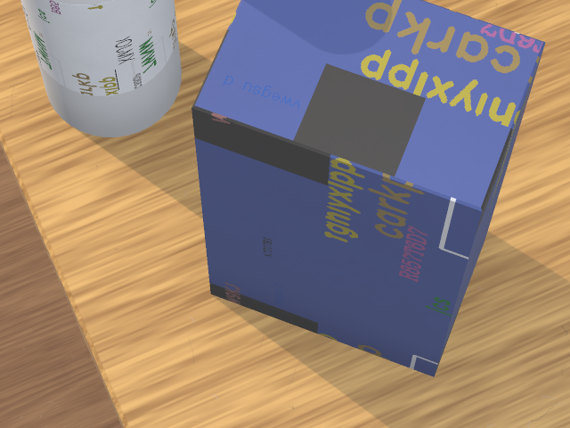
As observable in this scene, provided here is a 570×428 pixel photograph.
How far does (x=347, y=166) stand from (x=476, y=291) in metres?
0.186

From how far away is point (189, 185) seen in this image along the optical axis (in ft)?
2.394

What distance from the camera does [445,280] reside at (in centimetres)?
59.8

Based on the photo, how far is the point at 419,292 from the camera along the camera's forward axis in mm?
618

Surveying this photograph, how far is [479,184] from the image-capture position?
537 millimetres

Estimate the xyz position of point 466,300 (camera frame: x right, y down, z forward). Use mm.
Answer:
(75, 36, 710)

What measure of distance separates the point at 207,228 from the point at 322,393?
0.097 meters

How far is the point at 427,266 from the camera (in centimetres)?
59.2

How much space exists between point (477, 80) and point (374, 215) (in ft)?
0.187

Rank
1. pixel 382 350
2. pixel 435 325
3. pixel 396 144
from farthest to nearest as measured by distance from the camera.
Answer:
pixel 382 350, pixel 435 325, pixel 396 144

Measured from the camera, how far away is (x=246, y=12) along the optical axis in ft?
1.838

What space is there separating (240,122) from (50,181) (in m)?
0.204

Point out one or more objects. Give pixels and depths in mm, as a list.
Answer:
- box (357, 164): 540 mm

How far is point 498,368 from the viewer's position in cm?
69.9

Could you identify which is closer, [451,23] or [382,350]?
[451,23]

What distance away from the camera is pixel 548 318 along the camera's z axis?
707 mm

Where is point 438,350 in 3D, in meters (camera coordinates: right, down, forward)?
(0.060, 0.053, 0.666)

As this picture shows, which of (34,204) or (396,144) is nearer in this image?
(396,144)
